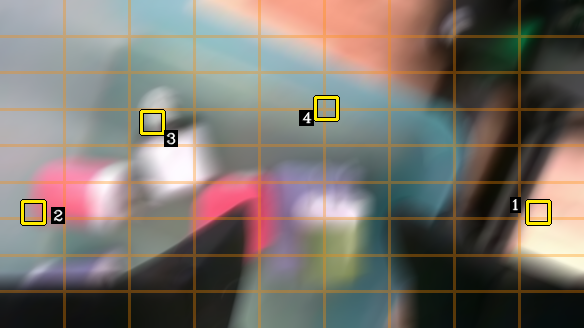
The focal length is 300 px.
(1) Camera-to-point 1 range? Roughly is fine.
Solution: Roughly 196 millimetres.
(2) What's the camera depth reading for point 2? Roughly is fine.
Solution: It's about 176 millimetres away.
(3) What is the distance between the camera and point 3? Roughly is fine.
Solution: Its depth is about 172 millimetres.
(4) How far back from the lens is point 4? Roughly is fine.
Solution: Estimated at 180 millimetres.
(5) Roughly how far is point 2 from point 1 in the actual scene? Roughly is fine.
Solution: Approximately 321 millimetres.
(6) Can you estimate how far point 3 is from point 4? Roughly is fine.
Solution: Somewhere around 102 millimetres.
